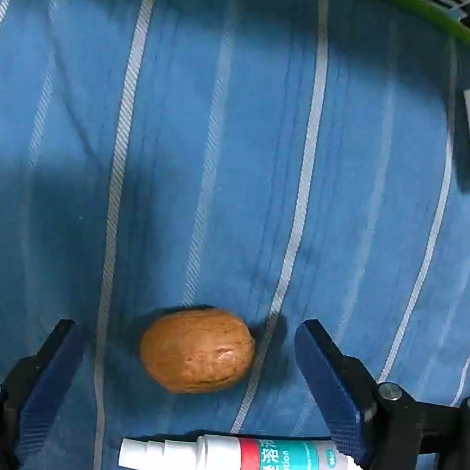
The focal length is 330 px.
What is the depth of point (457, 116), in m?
0.102
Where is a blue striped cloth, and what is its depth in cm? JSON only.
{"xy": [23, 81], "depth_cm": 10.5}
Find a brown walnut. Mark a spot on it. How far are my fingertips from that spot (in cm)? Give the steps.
Where the fingertips would meet: at (187, 315), depth: about 13.1 cm
Brown walnut: at (198, 350), depth: about 10.9 cm
Forward = object depth - fingertip depth = 10.9 - 13.1 = -2.2 cm
Right of the fingertips: about 0.4 cm
Down from the fingertips: about 0.7 cm
Distance = sqrt(forward^2 + right^2 + down^2) = sqrt((-2.2)^2 + 0.4^2 + 0.7^2) = 2.3 cm
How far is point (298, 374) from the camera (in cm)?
12.9
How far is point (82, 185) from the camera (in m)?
0.113
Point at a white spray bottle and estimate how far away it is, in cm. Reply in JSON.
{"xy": [240, 464], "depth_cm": 11.9}
